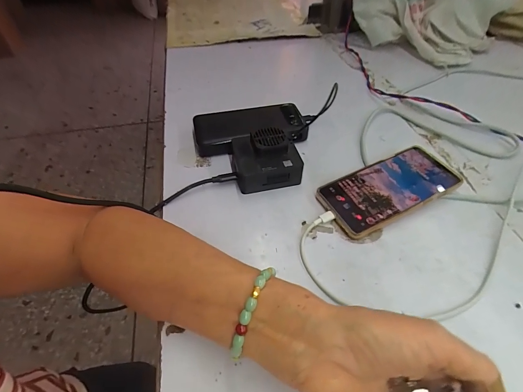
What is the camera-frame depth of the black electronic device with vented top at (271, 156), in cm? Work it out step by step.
Edges: (231, 163), (303, 163)
Actual size across the line of sight: about 8.9 cm
Size in pixels = 303 - 231 = 72 px
Focal length: about 280 px
Distance = focal length * actual size / size in pixels = 280 * 8.9 / 72 = 34.6 cm
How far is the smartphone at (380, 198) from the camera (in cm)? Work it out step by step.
Edges: (336, 223), (444, 165)
Actual size across the line of sight: about 14.3 cm
Size in pixels = sqrt((444 - 336)^2 + (223 - 165)^2) = 123 px
Distance = focal length * actual size / size in pixels = 280 * 14.3 / 123 = 32.6 cm
